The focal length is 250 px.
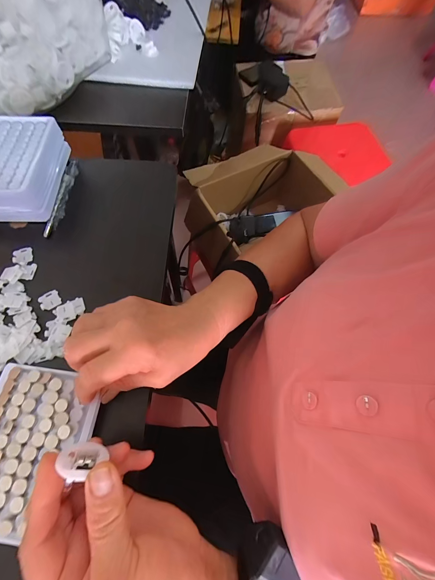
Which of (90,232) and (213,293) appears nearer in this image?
(213,293)

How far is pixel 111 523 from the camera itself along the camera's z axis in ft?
0.46

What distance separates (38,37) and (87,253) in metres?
0.30

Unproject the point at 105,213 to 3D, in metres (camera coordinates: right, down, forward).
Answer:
(-0.203, -0.133, 0.448)

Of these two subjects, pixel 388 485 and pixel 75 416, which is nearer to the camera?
pixel 388 485

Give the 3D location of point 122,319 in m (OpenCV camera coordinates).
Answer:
(-0.079, 0.026, 0.200)

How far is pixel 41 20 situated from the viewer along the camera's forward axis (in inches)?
13.27

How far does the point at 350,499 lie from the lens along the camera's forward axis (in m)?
0.15

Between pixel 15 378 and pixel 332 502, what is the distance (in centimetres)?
28.1

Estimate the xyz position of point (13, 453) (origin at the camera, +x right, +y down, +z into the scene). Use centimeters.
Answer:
(-17.6, 14.2, 19.9)

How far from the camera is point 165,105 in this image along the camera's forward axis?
513mm

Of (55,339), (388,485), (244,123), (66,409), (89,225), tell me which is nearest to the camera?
(388,485)

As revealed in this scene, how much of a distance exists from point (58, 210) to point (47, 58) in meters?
0.23

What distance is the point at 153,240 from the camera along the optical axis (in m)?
0.50

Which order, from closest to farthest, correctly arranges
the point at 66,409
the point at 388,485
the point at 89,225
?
the point at 388,485 < the point at 66,409 < the point at 89,225

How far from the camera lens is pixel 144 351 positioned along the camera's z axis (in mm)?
187

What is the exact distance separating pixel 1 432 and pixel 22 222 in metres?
0.25

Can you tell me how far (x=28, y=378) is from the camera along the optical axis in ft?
0.74

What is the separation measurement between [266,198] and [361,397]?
0.67m

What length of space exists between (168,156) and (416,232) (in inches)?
50.83

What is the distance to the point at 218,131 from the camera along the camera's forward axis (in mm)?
1256

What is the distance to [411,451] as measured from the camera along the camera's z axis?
141 millimetres

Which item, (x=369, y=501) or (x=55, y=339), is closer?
(x=369, y=501)
